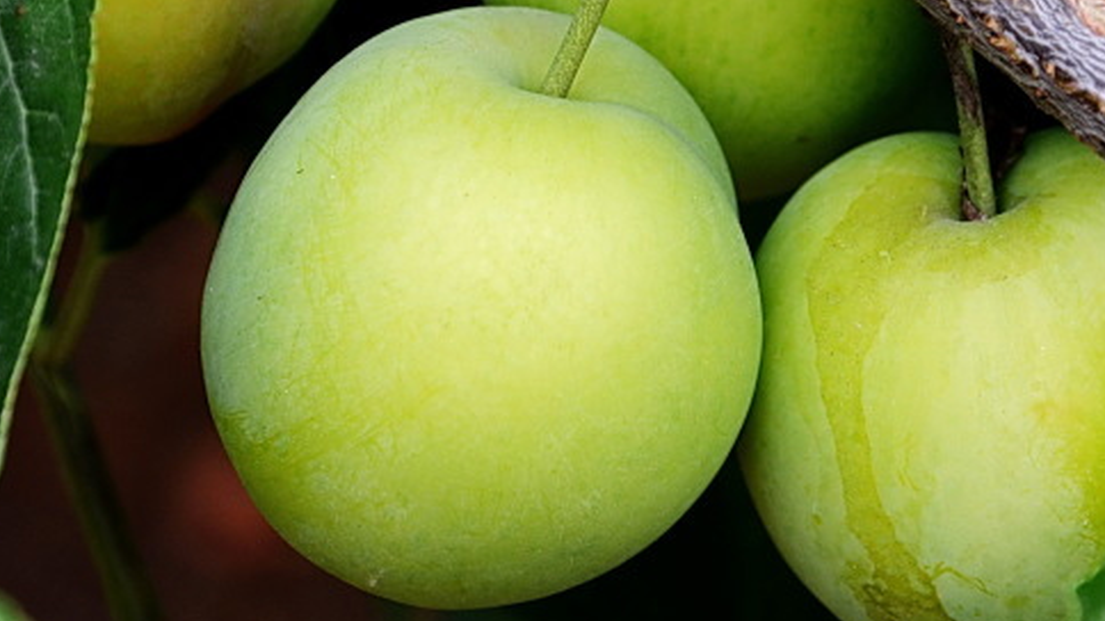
Prompt: Camera distance of the green apple-like fruit at (482, 313) (centimeters)?
Response: 23.2 cm

Prompt: Could you estimate how far pixel (1055, 549) is from the camera (centimeters)?
Response: 24.0 cm

Prompt: camera to pixel (498, 128) distance pls
In centimeters, please.
Response: 23.8 cm

Prompt: Is pixel (357, 236) in excess of 11 cm from the lens? Return a boolean.
Response: true

Prompt: Pixel (836, 33) from the green apple-like fruit at (482, 313), distance (centimeters)?
Response: 5.0 cm

Prompt: Guess how far pixel (836, 33) is from the lens. In centimeters, please.
Response: 26.4 cm

Prompt: I need the actual distance from pixel (357, 236) to pixel (1055, 549), not the on-screen one. In centimeters, please.
Response: 6.3 cm

